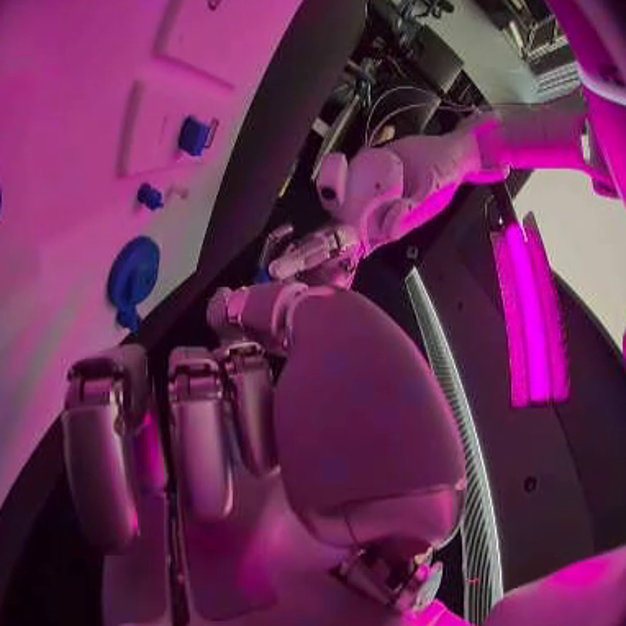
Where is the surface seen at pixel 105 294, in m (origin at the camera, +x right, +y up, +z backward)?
(-0.177, 0.016, -0.137)

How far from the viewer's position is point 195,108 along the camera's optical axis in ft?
0.427

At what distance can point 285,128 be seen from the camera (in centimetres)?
38.2

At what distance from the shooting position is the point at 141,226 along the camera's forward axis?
0.151m

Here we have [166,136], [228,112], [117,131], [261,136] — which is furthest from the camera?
[261,136]

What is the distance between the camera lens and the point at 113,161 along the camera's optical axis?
0.295 feet

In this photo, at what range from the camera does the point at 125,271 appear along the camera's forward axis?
14.0 centimetres

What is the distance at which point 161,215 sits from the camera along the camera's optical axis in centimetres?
17.2

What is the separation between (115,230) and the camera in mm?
120

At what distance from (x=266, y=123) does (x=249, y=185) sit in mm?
114

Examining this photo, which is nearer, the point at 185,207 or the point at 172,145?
the point at 172,145

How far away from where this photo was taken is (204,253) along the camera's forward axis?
0.339 metres

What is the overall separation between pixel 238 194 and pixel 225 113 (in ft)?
0.604

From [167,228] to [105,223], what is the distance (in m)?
0.091

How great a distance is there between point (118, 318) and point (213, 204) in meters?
0.179

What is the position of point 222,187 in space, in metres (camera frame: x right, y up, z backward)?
(-0.124, 0.142, -0.273)

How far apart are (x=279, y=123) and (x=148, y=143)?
293mm

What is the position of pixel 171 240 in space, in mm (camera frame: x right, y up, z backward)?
(-160, 69, -214)

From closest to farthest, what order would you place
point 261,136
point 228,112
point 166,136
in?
point 166,136, point 228,112, point 261,136

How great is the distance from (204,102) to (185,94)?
2.5 cm

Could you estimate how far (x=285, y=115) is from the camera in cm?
33.9

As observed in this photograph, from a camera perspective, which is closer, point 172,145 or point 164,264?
point 172,145

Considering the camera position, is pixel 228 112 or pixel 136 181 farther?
pixel 228 112
